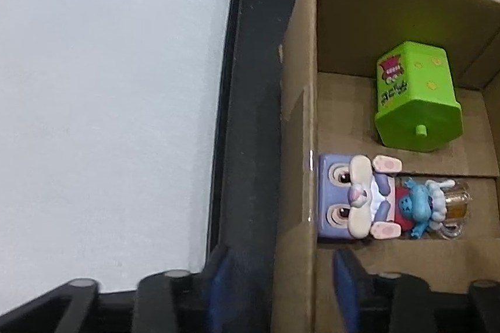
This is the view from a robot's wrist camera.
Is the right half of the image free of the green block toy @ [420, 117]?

no

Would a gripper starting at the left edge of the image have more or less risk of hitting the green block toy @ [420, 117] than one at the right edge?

less

